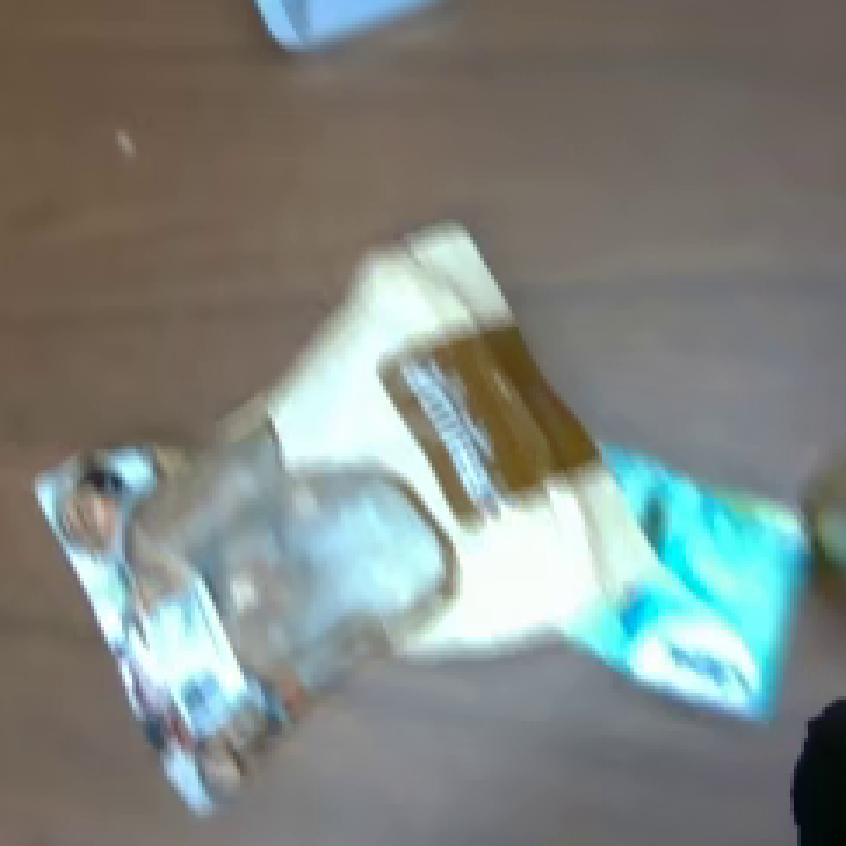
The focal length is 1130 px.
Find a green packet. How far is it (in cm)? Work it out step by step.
Pixel: (698, 624)
Opposite edges: (659, 692), (710, 489)
Span in the image = √((710 − 659)² + (692 − 489)²) = 209 px
Real span ≈ 7.6 cm
Depth = focal length × real span ÷ span in the image = 1130 × 7.6 ÷ 209 = 41.1 cm
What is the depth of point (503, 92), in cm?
51.2
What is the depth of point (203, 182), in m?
0.538
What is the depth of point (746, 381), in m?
0.450
